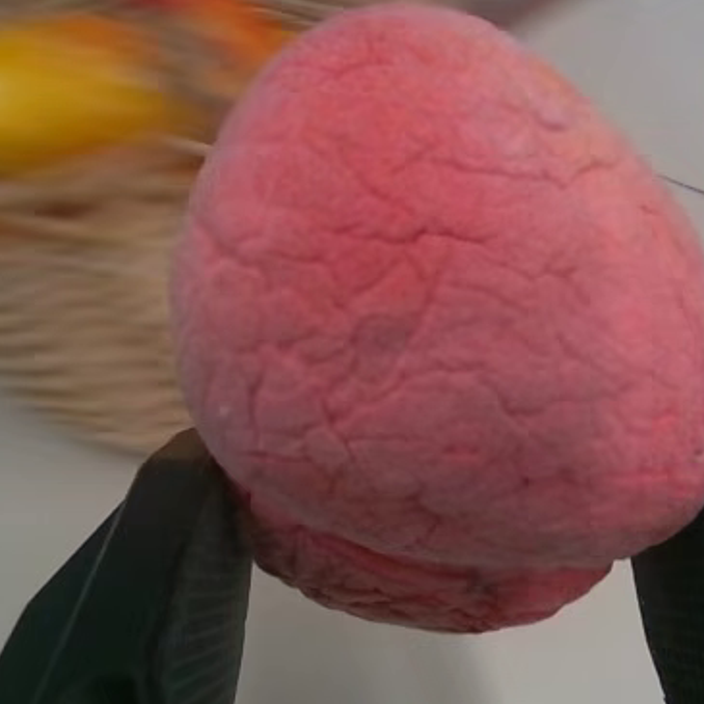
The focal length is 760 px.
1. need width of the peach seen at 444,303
49 millimetres
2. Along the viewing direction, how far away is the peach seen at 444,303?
61 millimetres
